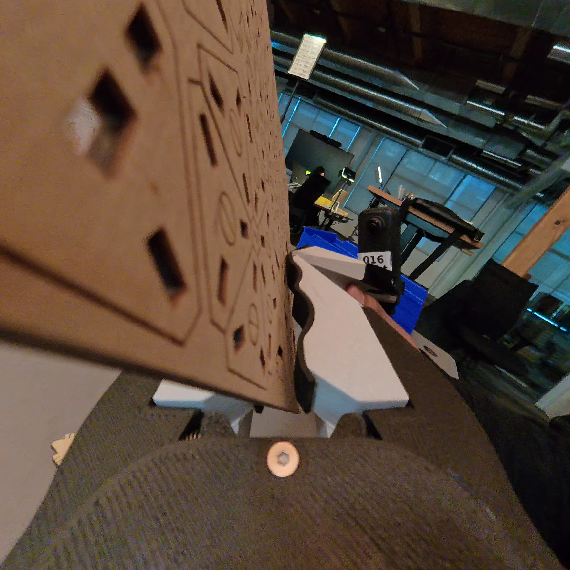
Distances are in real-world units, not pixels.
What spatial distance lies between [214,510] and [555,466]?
0.381m

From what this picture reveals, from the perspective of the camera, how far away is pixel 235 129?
0.064 meters

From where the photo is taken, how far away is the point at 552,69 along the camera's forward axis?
2.832 meters

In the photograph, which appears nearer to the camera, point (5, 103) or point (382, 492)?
point (5, 103)

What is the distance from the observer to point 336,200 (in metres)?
4.283

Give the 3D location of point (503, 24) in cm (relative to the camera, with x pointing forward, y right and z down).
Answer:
(265.2, 228.2, -270.8)

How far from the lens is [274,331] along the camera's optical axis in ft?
0.276

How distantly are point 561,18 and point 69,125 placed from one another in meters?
3.171

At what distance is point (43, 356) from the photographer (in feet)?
0.612

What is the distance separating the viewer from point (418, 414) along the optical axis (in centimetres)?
6.2

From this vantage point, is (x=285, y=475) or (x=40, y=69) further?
(x=285, y=475)

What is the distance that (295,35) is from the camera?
4371 millimetres

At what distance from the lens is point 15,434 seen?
14.5cm

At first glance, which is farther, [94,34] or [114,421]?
[114,421]

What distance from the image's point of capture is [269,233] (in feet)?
0.324

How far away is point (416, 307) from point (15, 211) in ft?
1.704

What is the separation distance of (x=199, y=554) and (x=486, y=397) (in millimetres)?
397

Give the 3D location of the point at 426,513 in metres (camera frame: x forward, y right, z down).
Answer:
(0.044, 0.024, 0.038)

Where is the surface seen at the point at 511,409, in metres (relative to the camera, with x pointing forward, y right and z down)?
(0.313, 0.269, 0.147)

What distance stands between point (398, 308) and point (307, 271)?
0.428 m
